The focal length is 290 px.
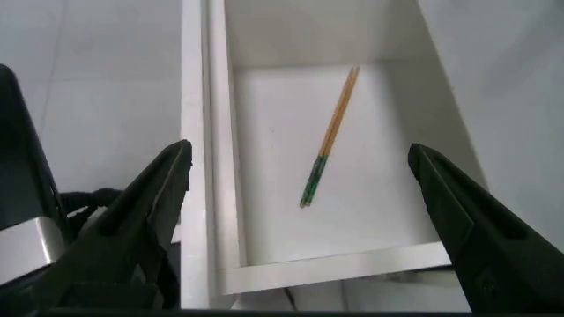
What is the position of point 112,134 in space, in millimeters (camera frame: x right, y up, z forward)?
(-459, 62, 777)

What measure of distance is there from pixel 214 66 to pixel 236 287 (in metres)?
0.203

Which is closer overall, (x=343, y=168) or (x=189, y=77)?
(x=189, y=77)

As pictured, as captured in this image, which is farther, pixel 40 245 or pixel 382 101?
pixel 382 101

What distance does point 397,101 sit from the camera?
43.4 centimetres

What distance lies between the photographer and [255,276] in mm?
222

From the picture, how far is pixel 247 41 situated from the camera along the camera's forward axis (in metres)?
0.387

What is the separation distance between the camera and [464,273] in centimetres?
8.8

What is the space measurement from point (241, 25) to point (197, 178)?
0.241 meters

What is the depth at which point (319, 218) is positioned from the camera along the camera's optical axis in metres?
0.369

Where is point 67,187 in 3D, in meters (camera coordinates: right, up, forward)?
(-0.544, -0.077, 0.724)

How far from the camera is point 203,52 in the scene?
260 mm

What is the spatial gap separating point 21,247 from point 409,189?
17.22 inches

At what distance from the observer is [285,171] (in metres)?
0.391

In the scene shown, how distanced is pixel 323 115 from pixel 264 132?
0.299ft

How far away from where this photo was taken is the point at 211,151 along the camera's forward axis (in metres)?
0.241
